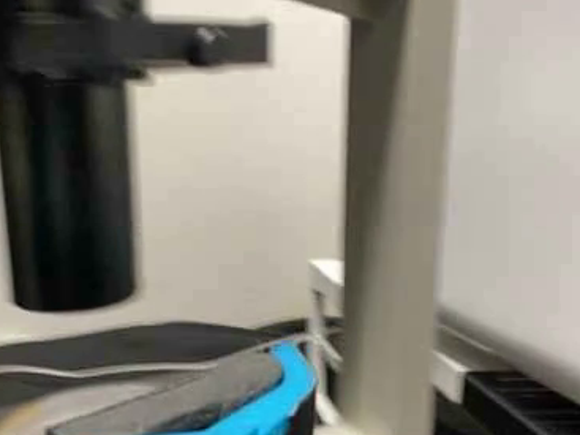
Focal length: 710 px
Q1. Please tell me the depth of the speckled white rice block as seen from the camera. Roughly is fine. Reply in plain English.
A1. I don't see the speckled white rice block anywhere in the frame.

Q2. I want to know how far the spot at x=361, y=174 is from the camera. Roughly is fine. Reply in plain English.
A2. The spot at x=361, y=174 has a depth from the camera of 30 centimetres.

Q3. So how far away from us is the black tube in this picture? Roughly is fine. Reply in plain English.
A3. The scene depth at the black tube is 21 centimetres.

